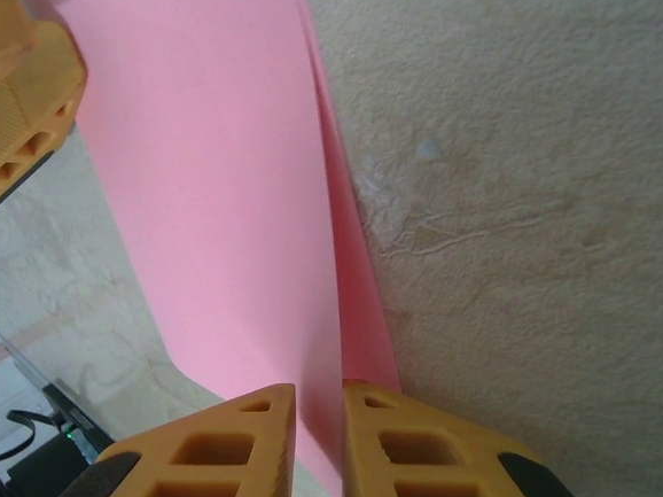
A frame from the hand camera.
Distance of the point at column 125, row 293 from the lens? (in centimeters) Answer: 17.8
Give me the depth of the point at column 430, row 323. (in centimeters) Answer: 8.0
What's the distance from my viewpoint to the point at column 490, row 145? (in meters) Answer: 0.059
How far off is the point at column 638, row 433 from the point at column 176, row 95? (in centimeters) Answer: 10.2
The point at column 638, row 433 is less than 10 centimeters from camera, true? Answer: Yes
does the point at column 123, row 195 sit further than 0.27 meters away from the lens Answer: No
